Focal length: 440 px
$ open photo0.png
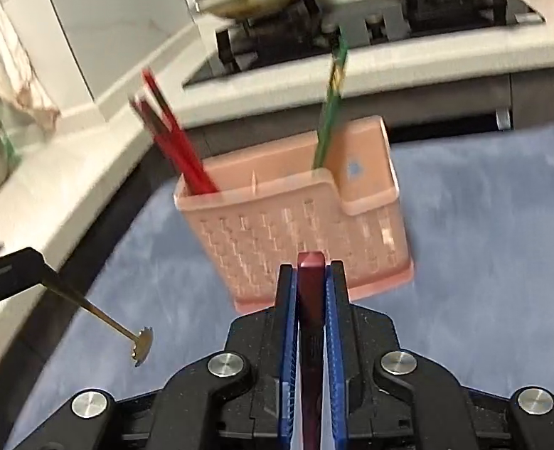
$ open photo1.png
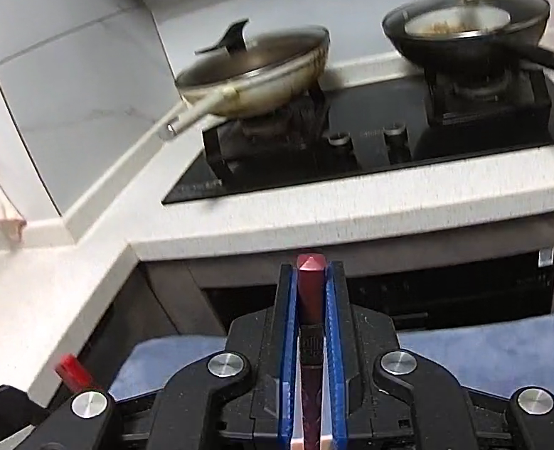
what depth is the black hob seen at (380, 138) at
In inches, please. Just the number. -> 29.1
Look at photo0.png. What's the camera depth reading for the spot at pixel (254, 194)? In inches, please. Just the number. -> 13.7
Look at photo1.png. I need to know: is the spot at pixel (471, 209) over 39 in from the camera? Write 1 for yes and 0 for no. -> 0
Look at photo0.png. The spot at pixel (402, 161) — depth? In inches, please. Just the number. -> 21.9
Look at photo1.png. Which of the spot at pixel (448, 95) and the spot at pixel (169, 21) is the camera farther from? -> spot at pixel (169, 21)
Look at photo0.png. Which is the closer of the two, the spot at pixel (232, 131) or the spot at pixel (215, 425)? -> spot at pixel (215, 425)
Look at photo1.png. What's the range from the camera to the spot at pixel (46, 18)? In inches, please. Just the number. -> 28.0
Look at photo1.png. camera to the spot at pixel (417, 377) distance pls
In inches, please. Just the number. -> 2.9
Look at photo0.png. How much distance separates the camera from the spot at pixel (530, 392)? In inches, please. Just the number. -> 2.4
